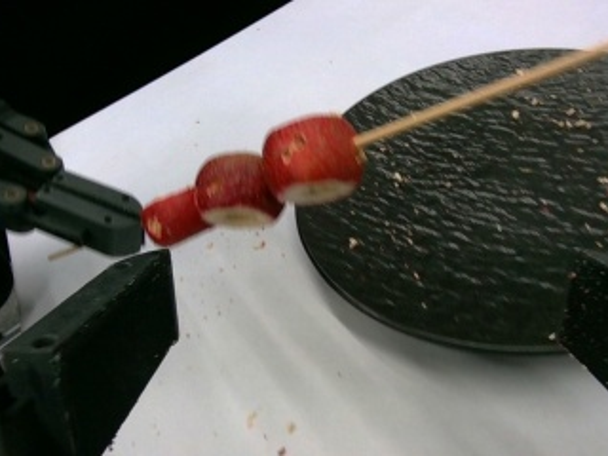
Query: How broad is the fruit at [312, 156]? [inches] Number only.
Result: 1.1
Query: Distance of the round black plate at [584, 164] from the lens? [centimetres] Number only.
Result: 20.2
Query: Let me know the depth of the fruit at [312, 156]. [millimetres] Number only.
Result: 118
